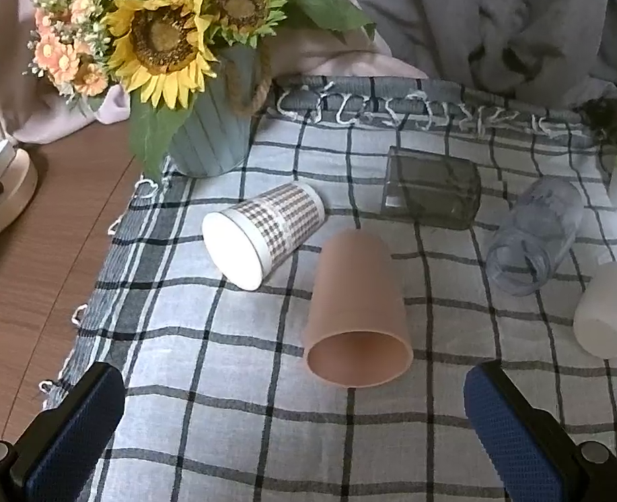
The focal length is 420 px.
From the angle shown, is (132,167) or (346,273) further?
(132,167)

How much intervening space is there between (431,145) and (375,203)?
12.8 cm

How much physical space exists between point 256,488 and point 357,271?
0.552 feet

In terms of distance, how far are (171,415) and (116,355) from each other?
7.5 cm

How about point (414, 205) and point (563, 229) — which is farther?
point (414, 205)

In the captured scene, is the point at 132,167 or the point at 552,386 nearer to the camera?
the point at 552,386

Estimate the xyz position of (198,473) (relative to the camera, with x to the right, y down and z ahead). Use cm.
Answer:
(-7.6, 15.6, 25.4)

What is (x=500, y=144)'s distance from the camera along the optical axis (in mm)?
485

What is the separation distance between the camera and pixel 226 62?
0.336 m

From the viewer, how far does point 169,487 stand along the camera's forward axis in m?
0.246

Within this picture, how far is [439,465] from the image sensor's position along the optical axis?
0.834ft

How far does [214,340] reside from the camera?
0.322 meters

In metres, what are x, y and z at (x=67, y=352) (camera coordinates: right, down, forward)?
(-0.215, 0.092, 0.318)

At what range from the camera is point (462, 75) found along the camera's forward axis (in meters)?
0.477

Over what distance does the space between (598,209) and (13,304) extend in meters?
0.674

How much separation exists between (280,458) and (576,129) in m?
0.553

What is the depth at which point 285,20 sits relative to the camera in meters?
0.405

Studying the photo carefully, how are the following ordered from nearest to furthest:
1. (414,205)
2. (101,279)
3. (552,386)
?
(552,386), (101,279), (414,205)

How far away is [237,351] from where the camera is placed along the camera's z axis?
0.316m

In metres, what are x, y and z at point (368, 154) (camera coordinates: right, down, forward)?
(0.070, -0.112, 0.472)

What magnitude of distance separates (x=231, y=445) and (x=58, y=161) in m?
0.469

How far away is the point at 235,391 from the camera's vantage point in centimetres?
29.6

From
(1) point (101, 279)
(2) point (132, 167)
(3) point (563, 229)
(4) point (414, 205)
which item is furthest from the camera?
(2) point (132, 167)
